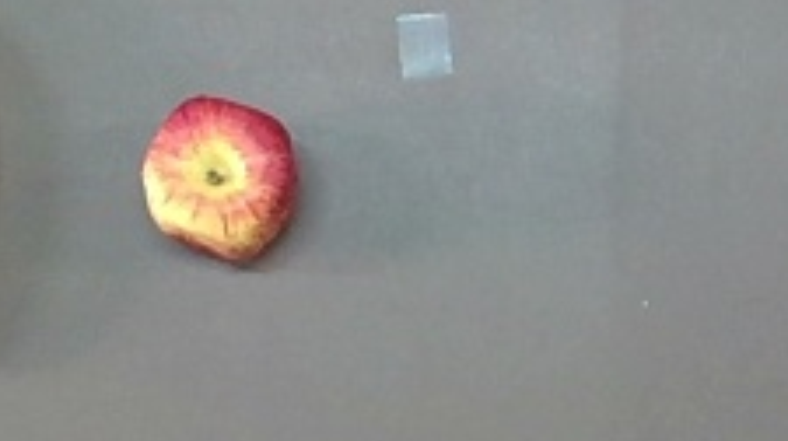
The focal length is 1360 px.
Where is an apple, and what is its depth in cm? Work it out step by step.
Pixel: (222, 183)
Opposite edges: (150, 141), (291, 211)
Size in pixels = sqrt((291 - 150)^2 + (211 - 141)^2) = 157 px
Physical size: about 6.7 cm
Distance = focal length * physical size / size in pixels = 1360 * 6.7 / 157 = 58.0 cm
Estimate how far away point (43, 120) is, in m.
0.642
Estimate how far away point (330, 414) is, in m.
0.654
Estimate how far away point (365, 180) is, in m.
0.646
